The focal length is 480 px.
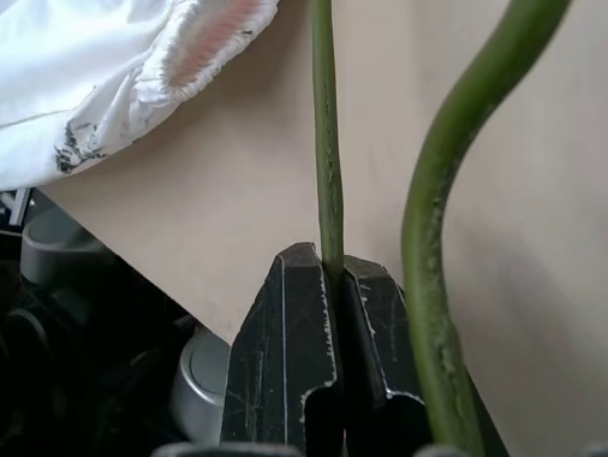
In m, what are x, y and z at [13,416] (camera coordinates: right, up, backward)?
(-0.183, -0.119, -0.289)

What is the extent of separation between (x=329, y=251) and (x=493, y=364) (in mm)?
50

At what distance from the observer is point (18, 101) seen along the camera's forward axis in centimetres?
17.8

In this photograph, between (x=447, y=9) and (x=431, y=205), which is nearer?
(x=431, y=205)

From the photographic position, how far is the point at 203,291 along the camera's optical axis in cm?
15.0

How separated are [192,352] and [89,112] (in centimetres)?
20.9

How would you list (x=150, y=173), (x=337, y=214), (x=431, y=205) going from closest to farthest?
1. (x=431, y=205)
2. (x=337, y=214)
3. (x=150, y=173)

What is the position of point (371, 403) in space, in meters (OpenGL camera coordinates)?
(0.009, -0.022, -0.060)

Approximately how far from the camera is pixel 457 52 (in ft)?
0.375

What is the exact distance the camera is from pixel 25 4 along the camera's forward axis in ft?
0.600

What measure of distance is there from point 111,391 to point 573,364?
284mm

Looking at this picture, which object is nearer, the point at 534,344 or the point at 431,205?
the point at 431,205

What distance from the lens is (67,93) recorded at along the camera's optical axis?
0.168m

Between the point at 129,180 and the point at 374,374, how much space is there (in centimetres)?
13.5

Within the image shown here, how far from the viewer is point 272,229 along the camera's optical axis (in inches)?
5.36

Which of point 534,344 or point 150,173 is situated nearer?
point 534,344

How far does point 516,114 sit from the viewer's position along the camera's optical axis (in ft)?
0.352

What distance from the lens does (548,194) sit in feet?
0.338

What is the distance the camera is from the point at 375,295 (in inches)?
2.76

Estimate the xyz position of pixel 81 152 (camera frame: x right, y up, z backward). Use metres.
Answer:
(-0.073, 0.025, -0.152)

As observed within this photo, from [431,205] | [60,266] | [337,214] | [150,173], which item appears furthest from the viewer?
[60,266]

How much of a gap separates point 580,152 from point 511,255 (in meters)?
0.026

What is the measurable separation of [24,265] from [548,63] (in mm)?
351
